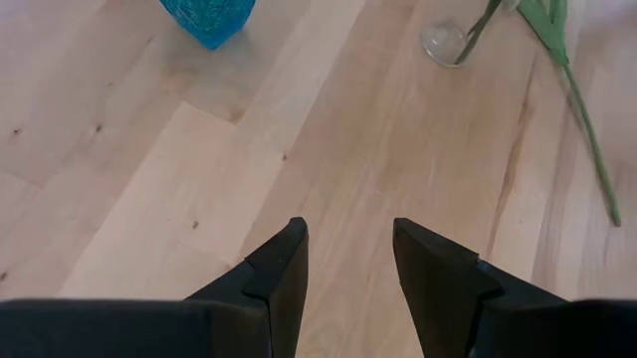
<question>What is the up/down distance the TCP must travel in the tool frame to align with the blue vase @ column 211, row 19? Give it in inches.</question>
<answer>3 inches up</answer>
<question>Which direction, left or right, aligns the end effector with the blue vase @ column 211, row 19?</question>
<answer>Left</answer>
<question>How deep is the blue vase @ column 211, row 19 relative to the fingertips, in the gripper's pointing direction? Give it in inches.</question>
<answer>Approx. 6 inches</answer>
